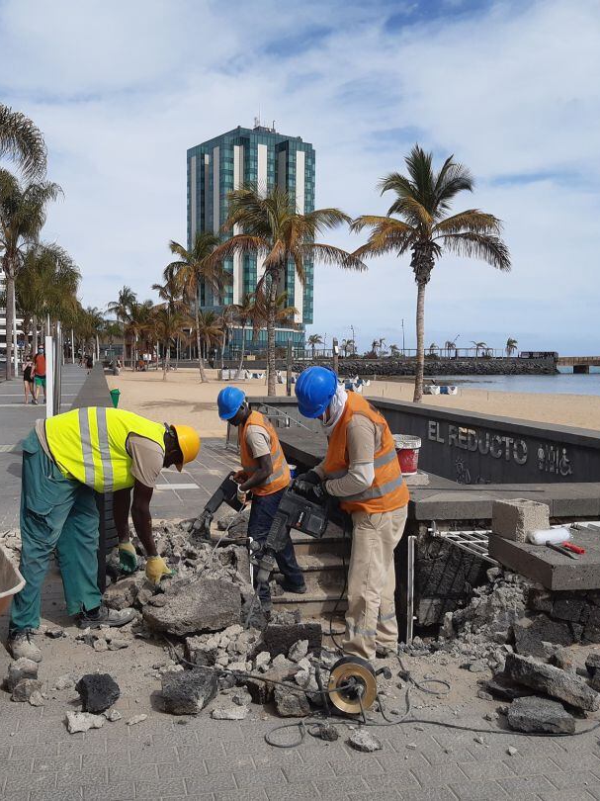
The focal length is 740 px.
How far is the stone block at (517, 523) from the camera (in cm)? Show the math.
Endpoints: (491, 520), (549, 520)
Real span ≈ 36.2 cm
Span in pixels = 549 − 491 = 58 px
Distance from the camera = focal length × real span / span in pixels = 740 × 36.2 / 58 = 461.9 cm
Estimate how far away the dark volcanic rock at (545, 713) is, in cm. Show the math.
Endpoints: (505, 717), (575, 719)
Real span ≈ 33.4 cm
Span in pixels = √((575 − 505)² + (719 − 717)²) = 70 px
Distance from the camera = focal length × real span / span in pixels = 740 × 33.4 / 70 = 353.1 cm
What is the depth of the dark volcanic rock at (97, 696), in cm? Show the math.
Endpoints: (75, 690), (120, 690)
Real span ≈ 22.8 cm
Span in pixels = 120 − 75 = 45 px
Distance from the camera = focal length × real span / span in pixels = 740 × 22.8 / 45 = 374.9 cm
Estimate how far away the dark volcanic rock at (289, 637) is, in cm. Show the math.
Endpoints: (256, 649), (321, 644)
Real span ≈ 38.3 cm
Span in pixels = √((321 − 256)² + (649 − 644)²) = 65 px
Distance from the camera = focal length × real span / span in pixels = 740 × 38.3 / 65 = 436.0 cm
